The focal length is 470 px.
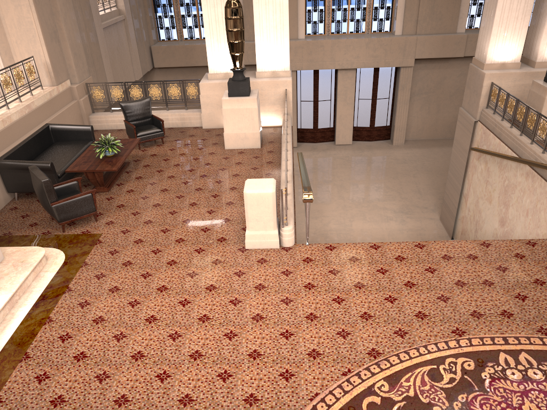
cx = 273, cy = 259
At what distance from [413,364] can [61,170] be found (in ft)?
20.2

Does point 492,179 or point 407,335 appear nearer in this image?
point 407,335

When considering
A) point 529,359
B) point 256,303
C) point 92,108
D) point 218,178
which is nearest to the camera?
point 529,359

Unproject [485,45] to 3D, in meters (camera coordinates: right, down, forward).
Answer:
(4.40, -4.43, 9.74)

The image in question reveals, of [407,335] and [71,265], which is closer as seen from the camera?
[407,335]

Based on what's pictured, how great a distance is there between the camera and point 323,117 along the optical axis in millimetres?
17323

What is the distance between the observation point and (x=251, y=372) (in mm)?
4320

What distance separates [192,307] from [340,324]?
5.28ft

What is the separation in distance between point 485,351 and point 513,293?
1.05 metres

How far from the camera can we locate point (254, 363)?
4.41 m

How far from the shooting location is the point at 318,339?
4.65m

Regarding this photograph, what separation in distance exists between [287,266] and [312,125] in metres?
12.8

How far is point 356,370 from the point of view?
4.30 metres

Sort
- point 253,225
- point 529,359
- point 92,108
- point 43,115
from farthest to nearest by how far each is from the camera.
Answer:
point 92,108 > point 43,115 > point 253,225 > point 529,359

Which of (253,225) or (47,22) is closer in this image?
(253,225)

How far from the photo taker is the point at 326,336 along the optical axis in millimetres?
4684

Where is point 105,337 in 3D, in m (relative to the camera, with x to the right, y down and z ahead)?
(-1.71, 0.80, 4.80)

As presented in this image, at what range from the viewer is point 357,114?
1727 cm

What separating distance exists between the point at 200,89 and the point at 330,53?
24.4 ft

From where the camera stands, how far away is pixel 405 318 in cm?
486

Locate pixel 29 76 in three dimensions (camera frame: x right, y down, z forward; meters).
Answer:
(-4.61, -3.45, 8.87)

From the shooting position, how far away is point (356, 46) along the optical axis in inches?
611

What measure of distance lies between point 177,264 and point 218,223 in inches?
43.5
